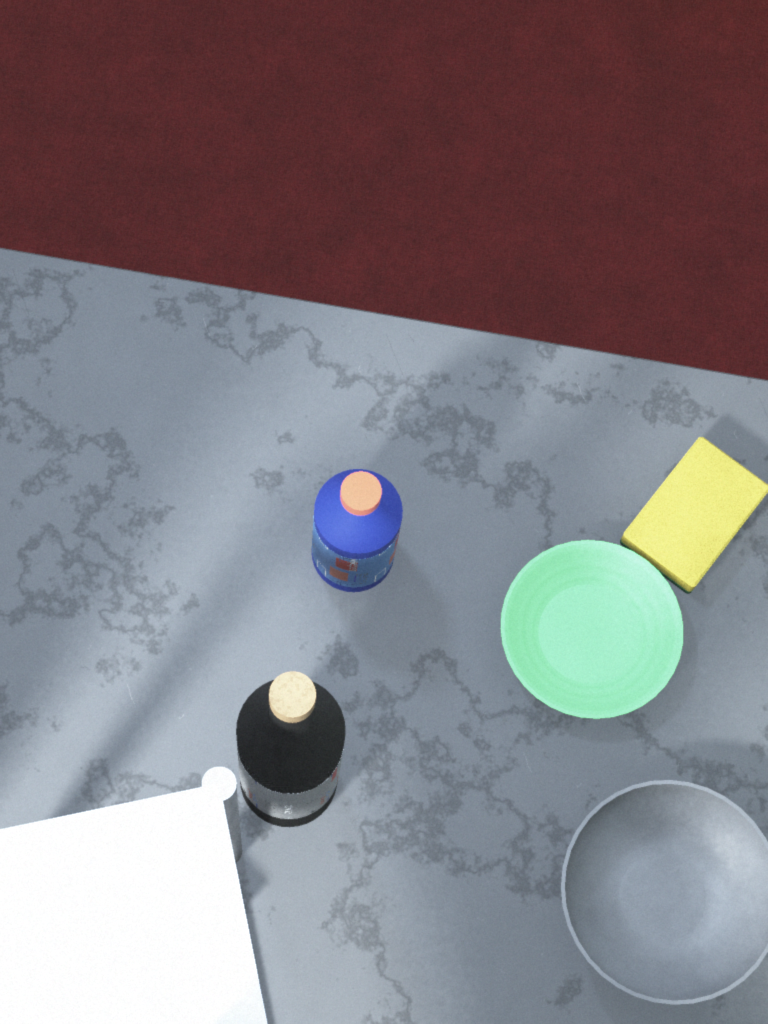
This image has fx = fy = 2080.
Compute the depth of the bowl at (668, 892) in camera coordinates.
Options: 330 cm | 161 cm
161 cm
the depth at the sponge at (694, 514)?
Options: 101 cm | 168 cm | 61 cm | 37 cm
168 cm
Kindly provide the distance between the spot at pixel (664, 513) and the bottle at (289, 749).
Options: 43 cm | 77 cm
43 cm
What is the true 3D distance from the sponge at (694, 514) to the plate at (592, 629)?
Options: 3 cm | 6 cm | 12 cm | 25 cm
12 cm
